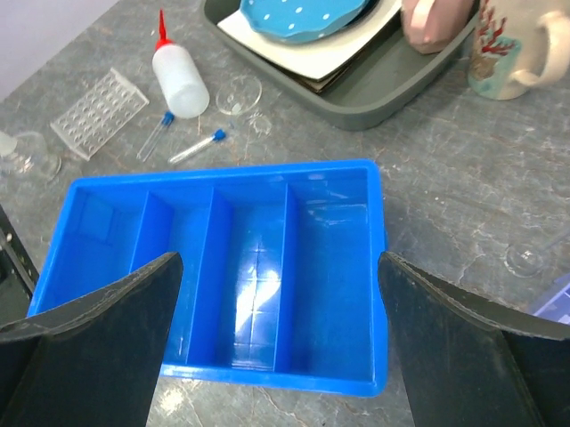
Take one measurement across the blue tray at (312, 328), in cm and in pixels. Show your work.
Actual size ~ 19.5 cm
Edge pixels: (207, 171), (207, 379)
Size in the image = 379 - 171 = 208 px
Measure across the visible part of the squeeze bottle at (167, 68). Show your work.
Actual size ~ 5.5 cm
Edge pixels: (156, 74), (190, 57)
Size in the image = sqrt((190 - 156)**2 + (74 - 57)**2) = 38 px
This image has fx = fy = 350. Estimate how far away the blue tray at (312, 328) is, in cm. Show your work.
Depth = focal length * actual size / size in the image = 350 * 19.5 / 208 = 32.8 cm
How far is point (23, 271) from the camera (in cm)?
48.4
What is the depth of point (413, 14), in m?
0.360
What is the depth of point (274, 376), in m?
0.270
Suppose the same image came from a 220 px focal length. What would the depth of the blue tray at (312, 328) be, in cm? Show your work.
Depth = focal length * actual size / size in the image = 220 * 19.5 / 208 = 20.6 cm
